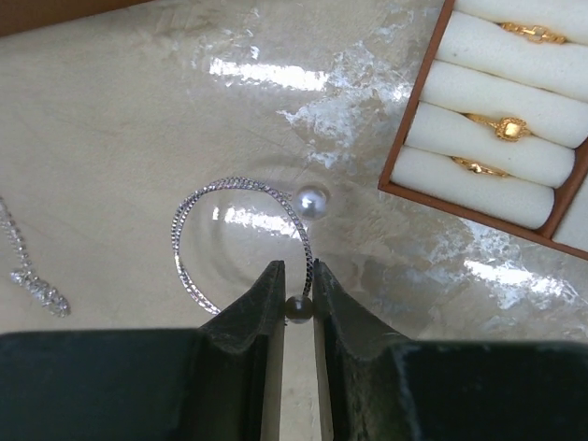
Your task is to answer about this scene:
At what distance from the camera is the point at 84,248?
0.214 meters

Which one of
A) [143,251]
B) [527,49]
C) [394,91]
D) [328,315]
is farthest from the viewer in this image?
[143,251]

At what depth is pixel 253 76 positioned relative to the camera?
0.165 m

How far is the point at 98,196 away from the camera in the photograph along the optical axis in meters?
0.203

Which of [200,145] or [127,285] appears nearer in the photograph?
[200,145]

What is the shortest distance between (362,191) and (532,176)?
65 mm

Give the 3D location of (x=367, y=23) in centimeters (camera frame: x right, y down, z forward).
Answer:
(3.0, -7.9, 14.7)

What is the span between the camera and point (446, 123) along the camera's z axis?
12.9 centimetres

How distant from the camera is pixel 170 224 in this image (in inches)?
7.65

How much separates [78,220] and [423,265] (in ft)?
0.616

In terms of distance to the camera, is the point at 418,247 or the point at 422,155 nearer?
the point at 422,155

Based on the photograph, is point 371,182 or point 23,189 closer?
point 371,182

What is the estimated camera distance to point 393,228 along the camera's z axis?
0.535 feet

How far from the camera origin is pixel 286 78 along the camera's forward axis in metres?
0.161

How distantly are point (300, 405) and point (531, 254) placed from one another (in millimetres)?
137

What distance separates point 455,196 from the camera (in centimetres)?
13.3

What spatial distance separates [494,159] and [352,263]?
7.5 centimetres

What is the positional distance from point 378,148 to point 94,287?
180 millimetres

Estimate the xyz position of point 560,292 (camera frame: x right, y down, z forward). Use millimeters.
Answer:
(112, 30, 150)

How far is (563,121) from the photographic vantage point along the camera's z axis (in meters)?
0.118

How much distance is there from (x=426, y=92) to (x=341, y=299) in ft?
0.260

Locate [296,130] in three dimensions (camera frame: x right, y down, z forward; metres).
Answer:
(0.001, -0.040, 0.165)

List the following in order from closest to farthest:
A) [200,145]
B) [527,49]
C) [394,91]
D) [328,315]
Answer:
[328,315] < [527,49] < [394,91] < [200,145]
